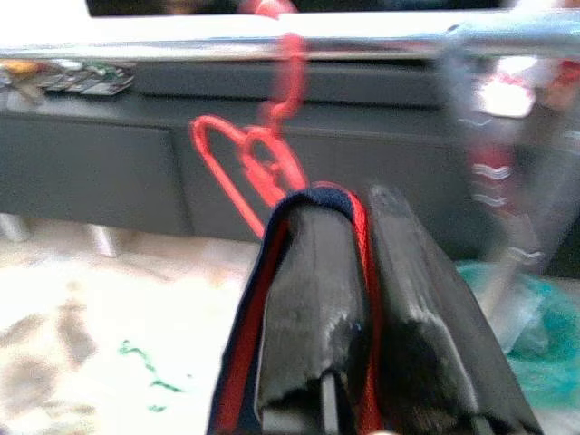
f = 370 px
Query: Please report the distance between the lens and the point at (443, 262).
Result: 64 millimetres.
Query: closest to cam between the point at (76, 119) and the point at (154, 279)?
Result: The point at (76, 119).
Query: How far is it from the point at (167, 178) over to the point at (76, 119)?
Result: 248 millimetres.
